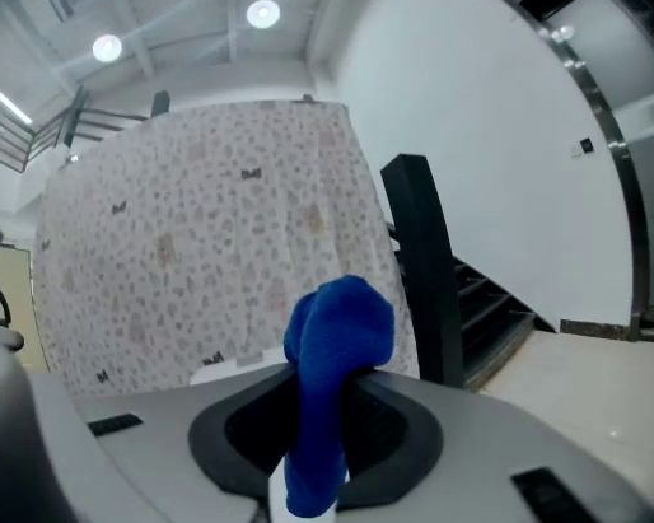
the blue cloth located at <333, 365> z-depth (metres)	0.088
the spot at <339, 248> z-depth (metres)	0.816
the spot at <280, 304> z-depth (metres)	0.717
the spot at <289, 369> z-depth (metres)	0.088
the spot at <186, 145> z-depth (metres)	0.646
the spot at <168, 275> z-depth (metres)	0.591
